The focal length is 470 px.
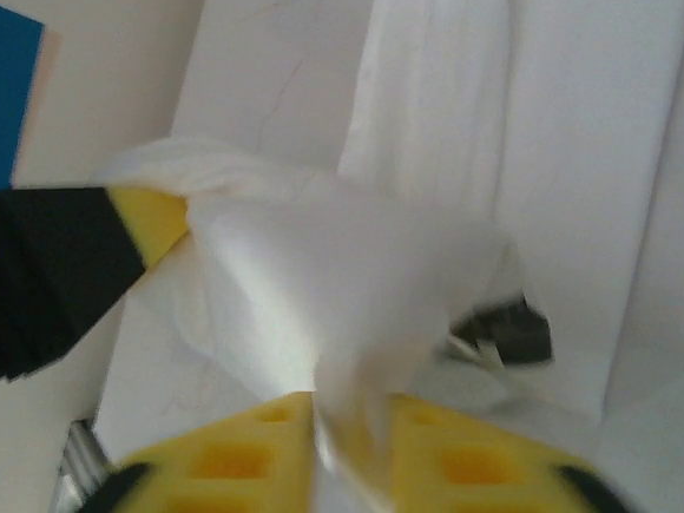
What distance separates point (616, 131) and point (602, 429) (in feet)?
0.45

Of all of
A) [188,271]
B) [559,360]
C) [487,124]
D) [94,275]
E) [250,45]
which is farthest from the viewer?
[250,45]

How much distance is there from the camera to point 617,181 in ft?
0.70

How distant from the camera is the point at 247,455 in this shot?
73 mm

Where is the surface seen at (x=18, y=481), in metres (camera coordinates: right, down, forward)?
(-0.430, 0.299, 0.618)

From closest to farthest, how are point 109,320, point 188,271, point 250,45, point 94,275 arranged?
point 94,275
point 188,271
point 250,45
point 109,320

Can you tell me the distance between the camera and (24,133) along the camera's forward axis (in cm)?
49.3

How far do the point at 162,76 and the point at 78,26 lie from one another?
0.324ft

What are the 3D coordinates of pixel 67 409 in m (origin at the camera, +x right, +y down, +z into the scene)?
(-0.372, 0.208, 0.629)

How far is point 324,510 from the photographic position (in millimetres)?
313

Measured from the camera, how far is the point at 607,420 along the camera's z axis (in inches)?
8.11

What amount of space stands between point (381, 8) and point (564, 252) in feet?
0.71

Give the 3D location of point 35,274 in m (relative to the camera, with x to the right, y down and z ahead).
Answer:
(-0.108, 0.006, 0.163)

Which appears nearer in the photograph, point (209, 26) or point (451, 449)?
point (451, 449)

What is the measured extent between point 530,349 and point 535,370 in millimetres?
21

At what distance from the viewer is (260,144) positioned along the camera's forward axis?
41.0 centimetres

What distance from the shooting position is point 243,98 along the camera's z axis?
0.44 metres

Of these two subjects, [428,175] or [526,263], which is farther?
[428,175]

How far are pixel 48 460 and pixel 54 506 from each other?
0.07m

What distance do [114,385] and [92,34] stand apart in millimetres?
404

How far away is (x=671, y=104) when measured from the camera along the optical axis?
0.660ft

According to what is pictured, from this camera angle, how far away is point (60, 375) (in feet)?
1.99

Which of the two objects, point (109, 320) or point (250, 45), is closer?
point (250, 45)
